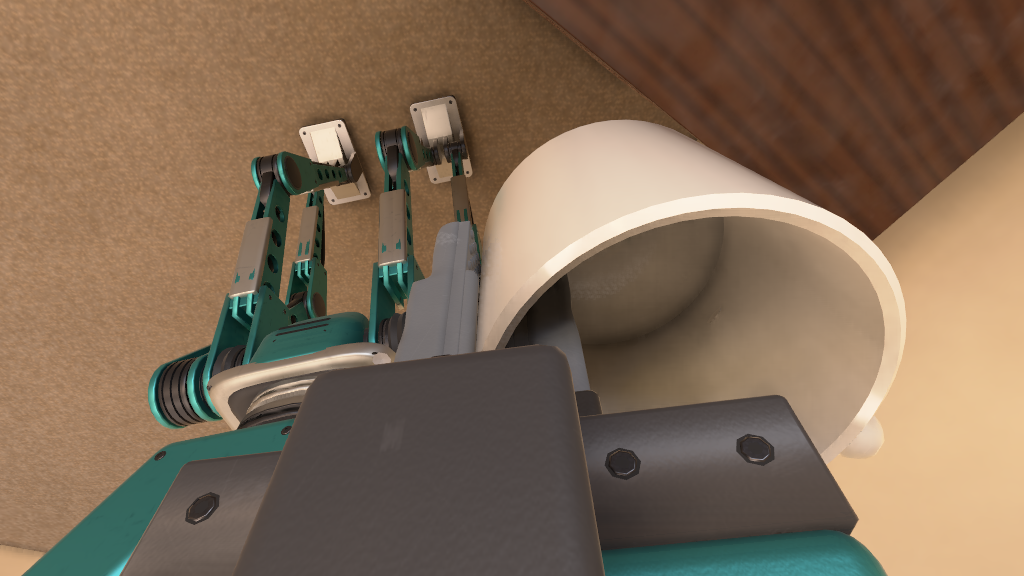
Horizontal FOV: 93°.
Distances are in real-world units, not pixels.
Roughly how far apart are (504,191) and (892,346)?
0.098 m

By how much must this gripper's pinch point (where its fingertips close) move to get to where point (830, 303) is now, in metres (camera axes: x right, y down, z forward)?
(0.078, 0.015, -0.047)

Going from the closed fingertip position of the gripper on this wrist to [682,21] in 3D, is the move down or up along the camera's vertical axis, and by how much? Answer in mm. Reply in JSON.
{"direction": "up", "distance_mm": 197}

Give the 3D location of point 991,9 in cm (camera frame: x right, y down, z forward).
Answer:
(39.2, -22.8, 39.6)

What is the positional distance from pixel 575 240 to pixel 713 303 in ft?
0.327

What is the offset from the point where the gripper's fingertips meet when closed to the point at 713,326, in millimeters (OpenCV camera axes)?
(71, 24, 1)

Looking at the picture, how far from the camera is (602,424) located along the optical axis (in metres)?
0.072

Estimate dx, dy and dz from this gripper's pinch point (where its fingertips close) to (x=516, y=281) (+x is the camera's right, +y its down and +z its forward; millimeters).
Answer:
(6, 10, -69)

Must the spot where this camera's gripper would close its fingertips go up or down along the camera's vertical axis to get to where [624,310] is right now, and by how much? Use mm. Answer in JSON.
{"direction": "down", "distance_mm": 19}

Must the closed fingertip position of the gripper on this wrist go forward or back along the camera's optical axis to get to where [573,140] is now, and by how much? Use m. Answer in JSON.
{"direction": "back", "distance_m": 0.026}

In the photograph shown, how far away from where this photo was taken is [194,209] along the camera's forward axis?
50.66 inches

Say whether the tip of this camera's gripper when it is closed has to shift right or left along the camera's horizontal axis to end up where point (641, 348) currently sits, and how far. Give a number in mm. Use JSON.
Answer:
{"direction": "right", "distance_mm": 52}

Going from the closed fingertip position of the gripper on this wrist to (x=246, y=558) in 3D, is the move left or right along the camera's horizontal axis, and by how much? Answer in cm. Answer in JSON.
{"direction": "left", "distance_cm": 1.8}

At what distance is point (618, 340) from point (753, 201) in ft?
0.349

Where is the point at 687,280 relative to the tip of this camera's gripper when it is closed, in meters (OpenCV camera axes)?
(0.066, 0.008, 0.011)

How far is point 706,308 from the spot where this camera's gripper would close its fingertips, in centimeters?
7.4

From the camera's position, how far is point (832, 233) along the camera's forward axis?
0.270 ft

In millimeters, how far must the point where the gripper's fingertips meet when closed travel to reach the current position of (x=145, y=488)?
378

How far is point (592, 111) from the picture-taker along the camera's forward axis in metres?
1.247

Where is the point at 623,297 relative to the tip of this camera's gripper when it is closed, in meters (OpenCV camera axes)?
(0.044, 0.014, 0.013)
